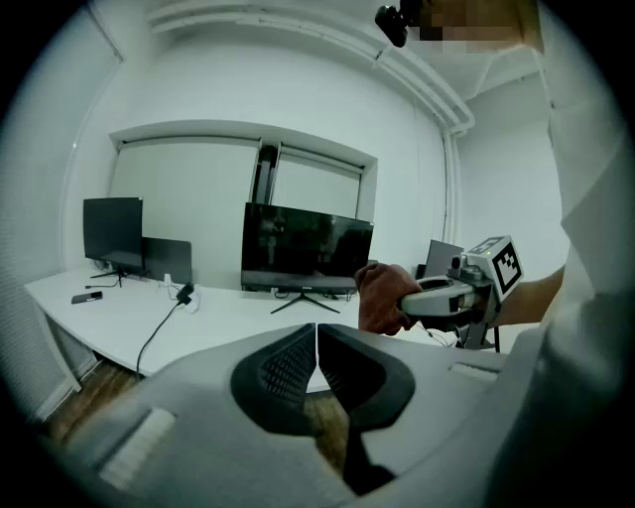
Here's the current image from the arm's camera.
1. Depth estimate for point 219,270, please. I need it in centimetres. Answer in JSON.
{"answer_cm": 91.8}
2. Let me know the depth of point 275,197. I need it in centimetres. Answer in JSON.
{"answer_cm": 102.4}
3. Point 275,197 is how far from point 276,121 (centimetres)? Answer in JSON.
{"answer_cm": 52.4}
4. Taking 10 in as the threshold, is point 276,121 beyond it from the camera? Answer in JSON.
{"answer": true}
